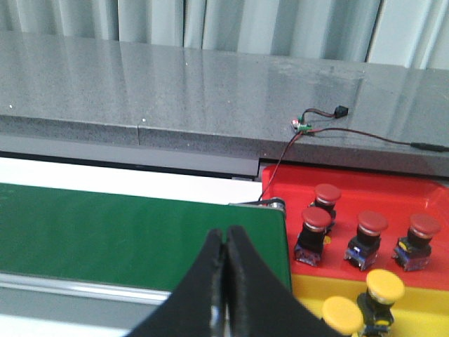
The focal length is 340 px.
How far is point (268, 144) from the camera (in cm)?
59.3
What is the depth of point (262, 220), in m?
0.44
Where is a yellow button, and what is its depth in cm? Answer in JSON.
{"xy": [386, 287], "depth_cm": 35.3}
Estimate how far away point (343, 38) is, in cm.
110.5
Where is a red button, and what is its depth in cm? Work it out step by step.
Location: (326, 192)
Opposite edges: (315, 193), (340, 193)
Size in pixels = 340 - 315 = 25 px
Actual size ≈ 3.6 cm
Distance from the camera = focal length × actual size / size in pixels = 340 × 3.6 / 25 = 49.0 cm
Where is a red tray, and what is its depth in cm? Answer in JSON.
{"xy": [396, 196], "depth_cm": 61.4}
